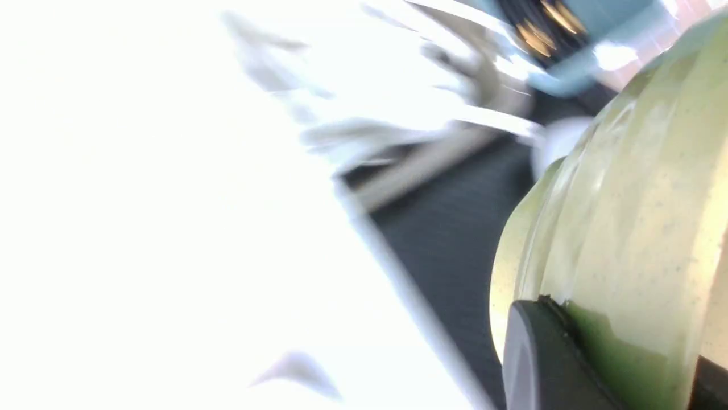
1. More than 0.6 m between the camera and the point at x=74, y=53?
no
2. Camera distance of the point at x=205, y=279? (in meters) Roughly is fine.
0.36 m
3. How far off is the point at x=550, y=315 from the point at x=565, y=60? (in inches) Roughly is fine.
19 in
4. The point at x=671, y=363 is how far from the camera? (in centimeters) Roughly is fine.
8 cm
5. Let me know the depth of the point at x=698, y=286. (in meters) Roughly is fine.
0.07 m
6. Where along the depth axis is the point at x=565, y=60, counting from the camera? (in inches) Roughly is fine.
21 in
